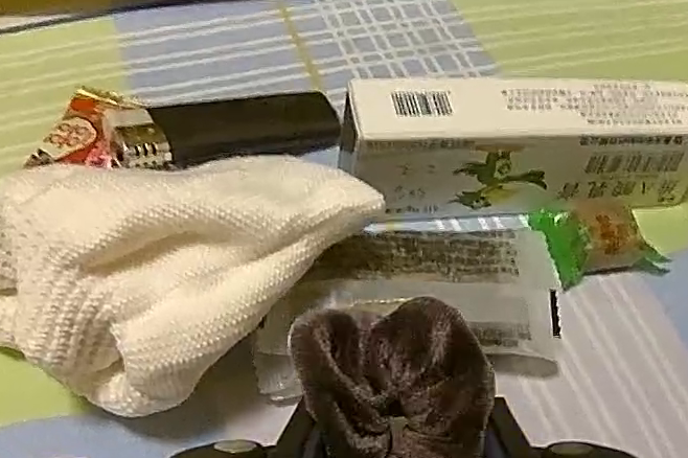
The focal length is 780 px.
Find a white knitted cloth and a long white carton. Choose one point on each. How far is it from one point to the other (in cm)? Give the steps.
White knitted cloth: pixel (157, 262), depth ~ 17.0 cm
Long white carton: pixel (533, 147), depth ~ 24.2 cm
Offset across the image ~ 10.1 cm
Depth offset = 24.2 - 17.0 = 7.2 cm
Distance = sqrt(offset across the image**2 + depth offset**2) = sqrt(10.1**2 + 7.2**2) = 12.4 cm
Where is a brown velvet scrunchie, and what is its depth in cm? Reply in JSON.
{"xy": [397, 388], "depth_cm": 13.5}
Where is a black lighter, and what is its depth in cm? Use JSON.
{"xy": [241, 127], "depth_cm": 24.4}
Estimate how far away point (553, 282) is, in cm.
22.8
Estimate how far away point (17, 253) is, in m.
0.163
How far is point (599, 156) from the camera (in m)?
0.250
